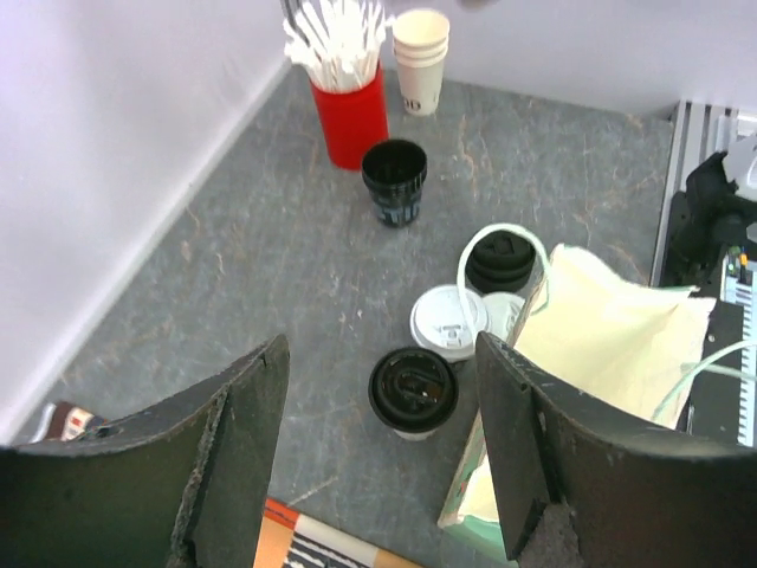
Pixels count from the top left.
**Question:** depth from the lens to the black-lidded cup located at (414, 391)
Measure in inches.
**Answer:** 17.8

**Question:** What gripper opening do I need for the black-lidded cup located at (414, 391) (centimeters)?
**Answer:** 8.6

